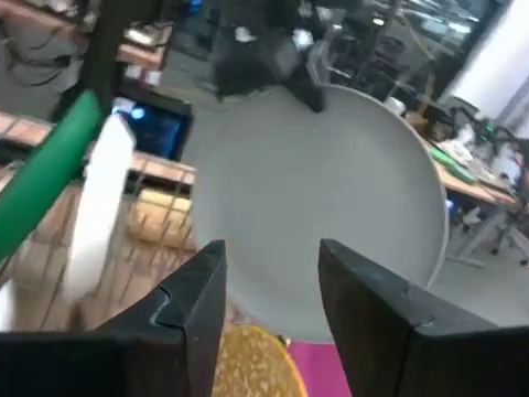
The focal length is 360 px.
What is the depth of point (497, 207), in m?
2.785
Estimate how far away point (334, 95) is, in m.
0.355
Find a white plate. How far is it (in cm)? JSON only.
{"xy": [311, 176], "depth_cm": 38.7}
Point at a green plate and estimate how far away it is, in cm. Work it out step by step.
Pixel: (12, 216)
Edge pixels: (6, 186), (42, 216)
Size in the image = √((42 - 6)² + (216 - 186)²) = 47 px
Actual size ≈ 3.9 cm
Depth = focal length × actual size / size in the image = 360 × 3.9 / 47 = 29.9 cm
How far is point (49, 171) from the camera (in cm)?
31.6
